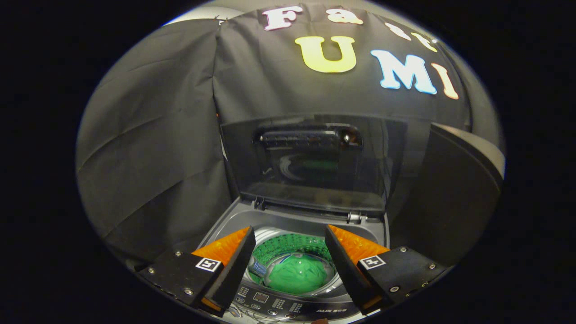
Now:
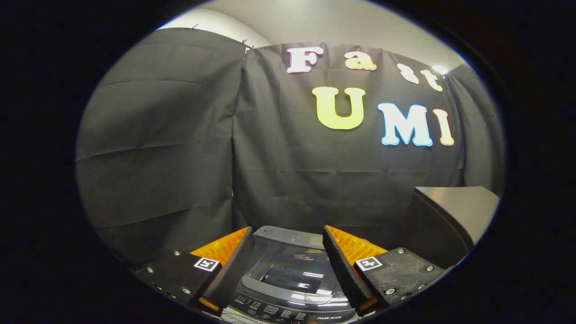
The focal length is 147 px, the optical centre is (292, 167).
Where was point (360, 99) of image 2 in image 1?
[350, 45]
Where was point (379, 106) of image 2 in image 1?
[372, 52]
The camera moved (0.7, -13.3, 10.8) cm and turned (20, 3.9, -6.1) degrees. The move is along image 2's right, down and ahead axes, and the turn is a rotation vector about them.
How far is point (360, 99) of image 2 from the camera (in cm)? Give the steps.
Match in image 1: (350, 45)
Lens distortion: too large to triangulate
Depth by eye ≈ 60.3 cm
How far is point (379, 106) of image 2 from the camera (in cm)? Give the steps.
Match in image 1: (372, 52)
Lens distortion: too large to triangulate
Depth by eye ≈ 58.5 cm
